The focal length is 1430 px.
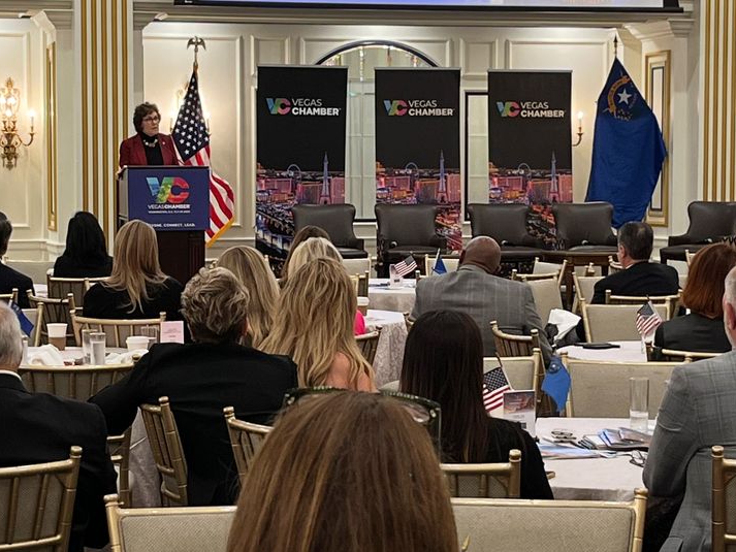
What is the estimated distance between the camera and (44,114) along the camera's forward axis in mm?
14699

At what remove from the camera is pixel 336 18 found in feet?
49.1

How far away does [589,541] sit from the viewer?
274cm

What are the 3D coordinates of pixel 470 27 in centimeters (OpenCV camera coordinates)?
(112, -273, 1569)

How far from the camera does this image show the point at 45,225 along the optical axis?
14870 millimetres

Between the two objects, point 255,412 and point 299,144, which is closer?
point 255,412

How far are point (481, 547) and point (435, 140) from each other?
12153mm

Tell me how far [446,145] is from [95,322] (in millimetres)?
8733

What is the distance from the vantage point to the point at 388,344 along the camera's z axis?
8.14 meters

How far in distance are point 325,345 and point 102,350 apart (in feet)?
4.91

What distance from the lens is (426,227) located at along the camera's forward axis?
1455 centimetres

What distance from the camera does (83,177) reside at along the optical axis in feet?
44.7

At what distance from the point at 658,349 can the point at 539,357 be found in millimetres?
677

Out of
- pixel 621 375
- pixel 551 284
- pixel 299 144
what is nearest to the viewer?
pixel 621 375

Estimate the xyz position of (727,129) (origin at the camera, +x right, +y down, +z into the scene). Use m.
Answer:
(3.79, -1.55, 15.16)

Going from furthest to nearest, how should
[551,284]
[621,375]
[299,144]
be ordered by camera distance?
[299,144], [551,284], [621,375]

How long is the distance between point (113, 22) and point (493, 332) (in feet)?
26.6

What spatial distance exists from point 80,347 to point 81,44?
24.9ft

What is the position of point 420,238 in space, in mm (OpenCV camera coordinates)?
(533, -377, 14474)

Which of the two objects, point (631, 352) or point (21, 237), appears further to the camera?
point (21, 237)

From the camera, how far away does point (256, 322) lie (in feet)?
18.5

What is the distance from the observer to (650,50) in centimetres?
1573
